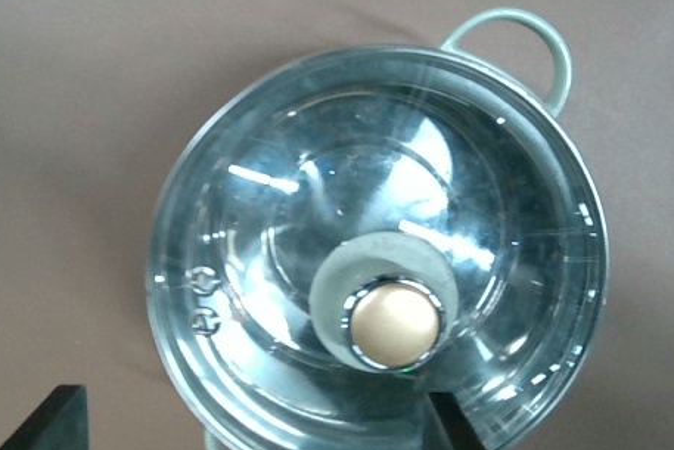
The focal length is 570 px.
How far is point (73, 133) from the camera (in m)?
0.421
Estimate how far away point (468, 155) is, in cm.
36.0
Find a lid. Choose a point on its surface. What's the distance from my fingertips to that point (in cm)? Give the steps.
Where the fingertips would meet: at (256, 420), depth ≈ 16.4 cm
Lid: at (413, 145), depth ≈ 37.8 cm
Forward = object depth - fingertip depth = 37.8 - 16.4 = 21.4 cm
Right of the fingertips ≈ 9.1 cm
Down from the fingertips ≈ -10.1 cm
Straight-line distance = sqrt(forward^2 + right^2 + down^2) = sqrt(21.4^2 + 9.1^2 + (-10.1)^2) = 25.4 cm
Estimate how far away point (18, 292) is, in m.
0.446
